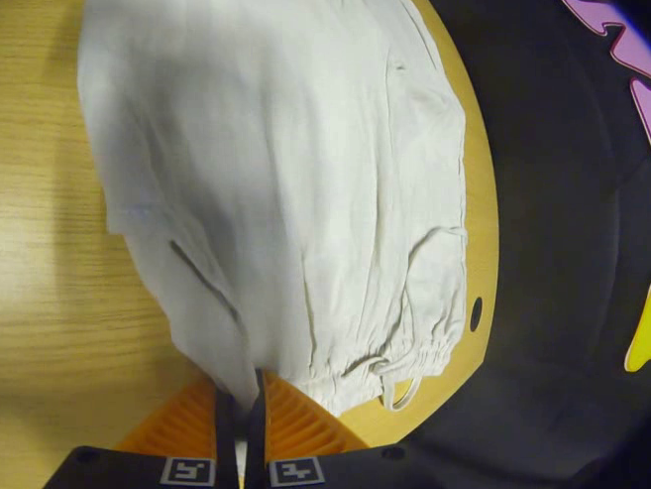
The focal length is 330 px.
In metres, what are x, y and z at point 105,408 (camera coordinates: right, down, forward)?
(-0.084, 0.081, 0.092)

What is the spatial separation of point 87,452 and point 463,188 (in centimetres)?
39.1

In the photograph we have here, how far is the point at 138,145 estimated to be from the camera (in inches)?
3.92

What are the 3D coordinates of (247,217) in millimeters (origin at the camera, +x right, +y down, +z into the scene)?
(-34, -13, 135)

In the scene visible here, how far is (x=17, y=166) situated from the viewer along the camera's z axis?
6.9 centimetres

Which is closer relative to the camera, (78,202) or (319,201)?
(78,202)

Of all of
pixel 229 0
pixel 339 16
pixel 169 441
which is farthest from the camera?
pixel 339 16

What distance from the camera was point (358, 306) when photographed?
7.54 inches

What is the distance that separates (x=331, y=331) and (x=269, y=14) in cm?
22.0

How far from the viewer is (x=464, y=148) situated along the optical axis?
382mm

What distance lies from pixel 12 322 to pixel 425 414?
0.431 metres

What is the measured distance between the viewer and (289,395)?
0.114m

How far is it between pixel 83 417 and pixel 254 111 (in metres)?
0.177

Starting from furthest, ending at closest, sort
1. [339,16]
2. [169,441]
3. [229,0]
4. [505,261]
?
[505,261], [339,16], [229,0], [169,441]

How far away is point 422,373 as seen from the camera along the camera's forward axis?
27.5cm

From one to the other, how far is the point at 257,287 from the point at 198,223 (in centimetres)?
4.2

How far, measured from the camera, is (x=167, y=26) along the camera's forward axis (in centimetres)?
10.3

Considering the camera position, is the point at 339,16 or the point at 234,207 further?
the point at 339,16

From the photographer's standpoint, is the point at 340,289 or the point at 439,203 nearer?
the point at 340,289

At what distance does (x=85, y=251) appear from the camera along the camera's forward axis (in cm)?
9.1

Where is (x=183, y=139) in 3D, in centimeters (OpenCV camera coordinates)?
(-5.6, -5.0, 11.5)

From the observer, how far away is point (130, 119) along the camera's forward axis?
0.097m
